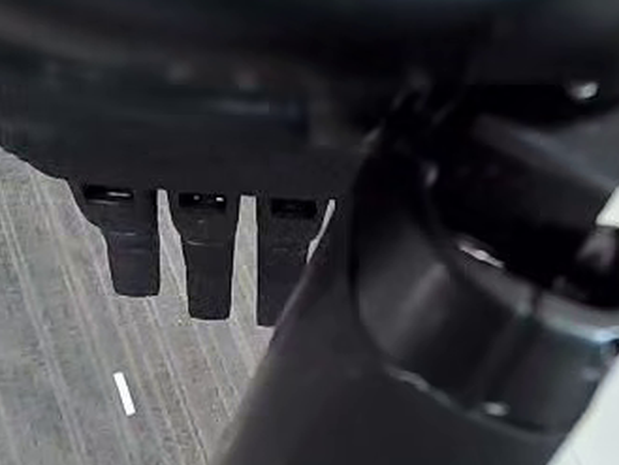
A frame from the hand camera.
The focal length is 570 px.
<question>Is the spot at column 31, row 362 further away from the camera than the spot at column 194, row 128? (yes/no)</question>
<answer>Yes.</answer>
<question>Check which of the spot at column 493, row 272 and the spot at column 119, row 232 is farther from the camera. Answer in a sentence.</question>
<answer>The spot at column 119, row 232 sits farther back.</answer>
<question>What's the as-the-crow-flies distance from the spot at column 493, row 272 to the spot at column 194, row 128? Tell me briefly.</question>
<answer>Approximately 3.6cm.</answer>
